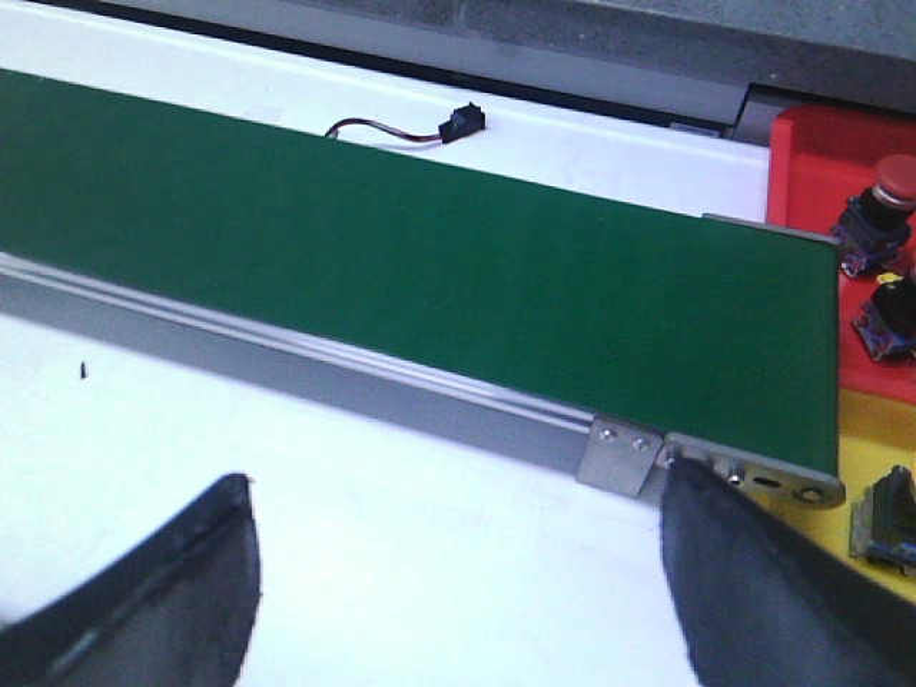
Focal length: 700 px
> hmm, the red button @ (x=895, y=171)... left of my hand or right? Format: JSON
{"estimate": "right"}
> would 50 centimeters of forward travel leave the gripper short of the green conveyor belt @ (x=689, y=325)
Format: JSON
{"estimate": false}
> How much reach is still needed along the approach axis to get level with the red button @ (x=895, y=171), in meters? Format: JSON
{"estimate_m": 0.330}
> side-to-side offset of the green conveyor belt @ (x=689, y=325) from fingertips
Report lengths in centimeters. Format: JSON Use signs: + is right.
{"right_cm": 11.7}
